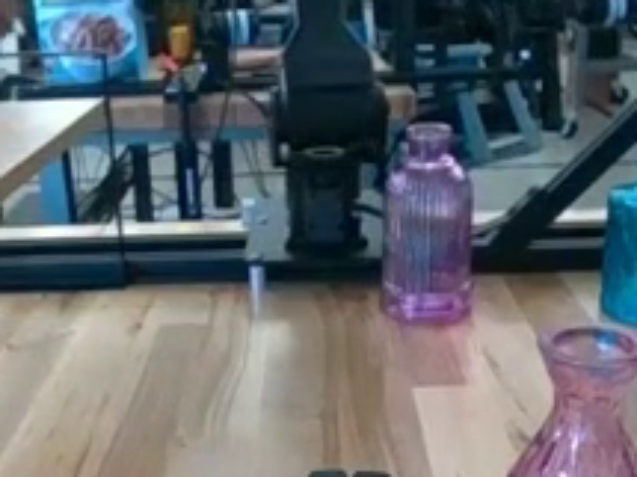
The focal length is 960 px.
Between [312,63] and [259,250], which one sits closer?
[312,63]

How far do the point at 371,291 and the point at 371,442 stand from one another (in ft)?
0.798

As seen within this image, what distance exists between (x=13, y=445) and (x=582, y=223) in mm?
495

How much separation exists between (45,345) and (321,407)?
215 mm

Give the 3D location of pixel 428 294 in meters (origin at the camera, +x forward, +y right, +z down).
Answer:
(0.667, 0.075, 0.040)

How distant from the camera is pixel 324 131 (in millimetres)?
716

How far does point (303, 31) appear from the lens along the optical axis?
0.705 metres

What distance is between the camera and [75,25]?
2002mm

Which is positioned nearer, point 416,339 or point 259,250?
point 416,339

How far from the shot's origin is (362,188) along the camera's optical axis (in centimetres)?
76.0

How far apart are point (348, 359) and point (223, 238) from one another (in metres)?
0.234

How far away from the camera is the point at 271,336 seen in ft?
2.132

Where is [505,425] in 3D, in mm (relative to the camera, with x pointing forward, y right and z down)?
(516, 100, 101)

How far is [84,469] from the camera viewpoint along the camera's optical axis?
47.8 centimetres

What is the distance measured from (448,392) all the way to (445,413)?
0.091ft

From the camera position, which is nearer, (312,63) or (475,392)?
(475,392)

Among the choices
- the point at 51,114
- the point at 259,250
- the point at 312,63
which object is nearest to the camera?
the point at 51,114

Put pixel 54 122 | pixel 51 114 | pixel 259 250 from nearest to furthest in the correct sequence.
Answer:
1. pixel 54 122
2. pixel 51 114
3. pixel 259 250

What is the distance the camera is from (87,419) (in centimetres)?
53.5

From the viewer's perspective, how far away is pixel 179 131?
6.116 feet

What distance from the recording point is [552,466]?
1.129 feet

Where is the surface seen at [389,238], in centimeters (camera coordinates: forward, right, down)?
(67.8, 4.9, 0.1)

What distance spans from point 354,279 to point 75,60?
1.437m
